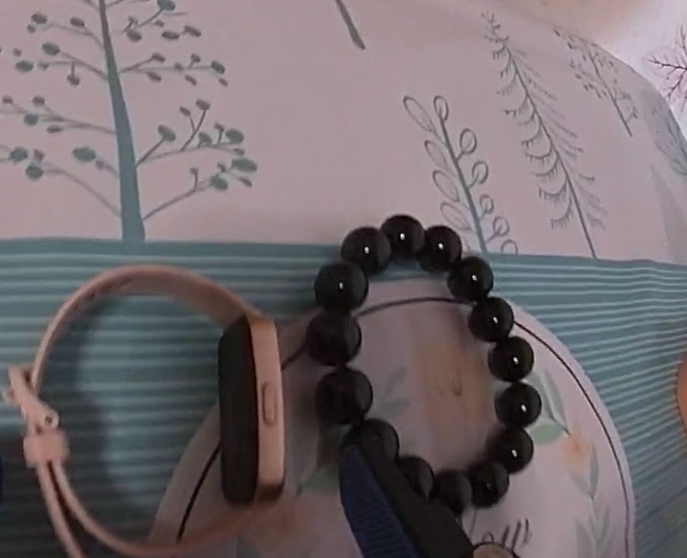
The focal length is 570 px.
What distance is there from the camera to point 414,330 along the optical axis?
0.183 meters

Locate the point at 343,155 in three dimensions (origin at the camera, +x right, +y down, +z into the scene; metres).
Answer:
(0.001, -0.043, 0.196)

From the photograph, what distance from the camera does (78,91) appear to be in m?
0.151

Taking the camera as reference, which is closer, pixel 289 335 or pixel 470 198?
pixel 289 335

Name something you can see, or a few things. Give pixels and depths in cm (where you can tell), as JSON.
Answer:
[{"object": "pink-strapped watch", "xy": [161, 418], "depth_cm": 13.0}, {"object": "black bead bracelet", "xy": [428, 354]}]

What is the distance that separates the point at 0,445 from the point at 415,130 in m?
0.185

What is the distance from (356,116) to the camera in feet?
0.681

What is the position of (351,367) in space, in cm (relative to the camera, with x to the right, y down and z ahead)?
(0.3, 2.5, 16.4)

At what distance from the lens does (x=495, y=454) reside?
0.568 ft

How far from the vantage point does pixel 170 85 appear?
0.169m

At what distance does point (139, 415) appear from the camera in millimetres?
128

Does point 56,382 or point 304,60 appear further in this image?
point 304,60

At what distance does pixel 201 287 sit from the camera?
0.456 ft

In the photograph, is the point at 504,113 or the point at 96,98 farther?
the point at 504,113

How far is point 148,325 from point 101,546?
5.7cm

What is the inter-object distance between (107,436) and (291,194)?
93 mm

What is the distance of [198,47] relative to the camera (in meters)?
0.182

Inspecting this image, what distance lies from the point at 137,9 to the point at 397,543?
0.600 feet
